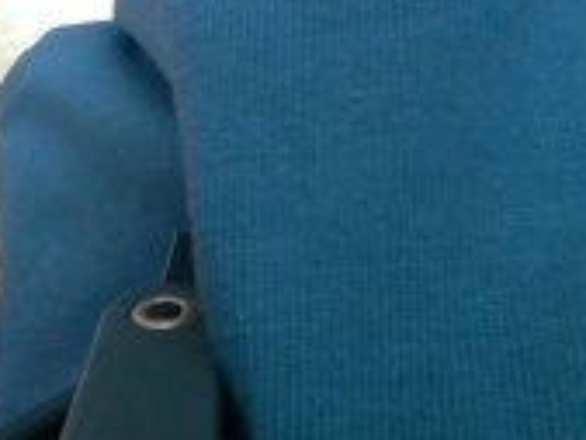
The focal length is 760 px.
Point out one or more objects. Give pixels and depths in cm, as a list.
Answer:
- cloth (397, 129): 6.8 cm

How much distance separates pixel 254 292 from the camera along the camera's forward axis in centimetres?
6.8

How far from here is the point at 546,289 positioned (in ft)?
0.218

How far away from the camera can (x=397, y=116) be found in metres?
0.068

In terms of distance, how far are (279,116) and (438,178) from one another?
16 mm

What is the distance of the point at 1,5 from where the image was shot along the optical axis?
1.029 feet

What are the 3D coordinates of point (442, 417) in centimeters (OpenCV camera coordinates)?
(1.3, 1.7, 6.6)

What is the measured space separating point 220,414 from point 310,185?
21 millimetres

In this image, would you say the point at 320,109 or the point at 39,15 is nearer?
the point at 320,109

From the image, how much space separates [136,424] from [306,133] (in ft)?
0.095

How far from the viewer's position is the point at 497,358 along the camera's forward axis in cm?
6.6

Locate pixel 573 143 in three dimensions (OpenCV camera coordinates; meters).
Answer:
(0.026, -0.007, 0.068)

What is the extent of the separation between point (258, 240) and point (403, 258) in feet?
0.043

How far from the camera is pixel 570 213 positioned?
6.7cm

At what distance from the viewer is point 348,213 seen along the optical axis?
6.8 cm

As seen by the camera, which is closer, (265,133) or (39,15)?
(265,133)

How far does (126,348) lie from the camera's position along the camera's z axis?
0.075 meters
